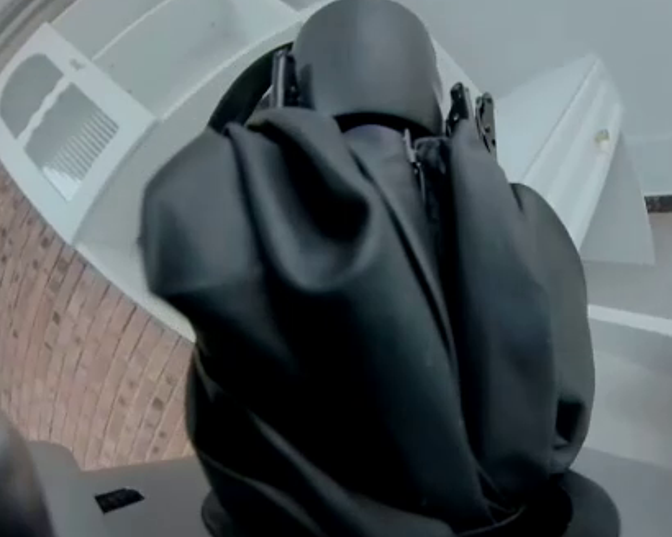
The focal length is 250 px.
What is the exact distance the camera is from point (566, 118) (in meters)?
0.233

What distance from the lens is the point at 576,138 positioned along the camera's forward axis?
0.230m

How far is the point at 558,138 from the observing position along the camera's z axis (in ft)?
0.745

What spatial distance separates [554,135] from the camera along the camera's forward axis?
8.95 inches

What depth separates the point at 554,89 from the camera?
1.081ft

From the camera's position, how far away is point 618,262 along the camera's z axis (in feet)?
1.559
